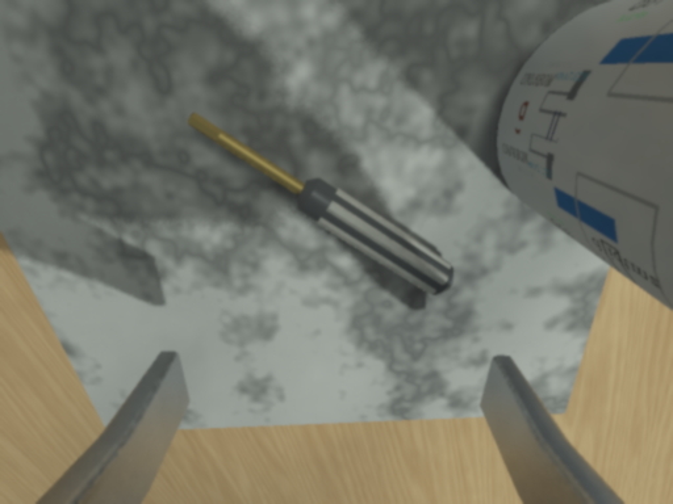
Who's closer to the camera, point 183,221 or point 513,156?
point 513,156
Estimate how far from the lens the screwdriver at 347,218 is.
4.7 in
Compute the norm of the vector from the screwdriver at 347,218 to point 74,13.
4.0 in
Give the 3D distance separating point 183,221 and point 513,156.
4.5 in
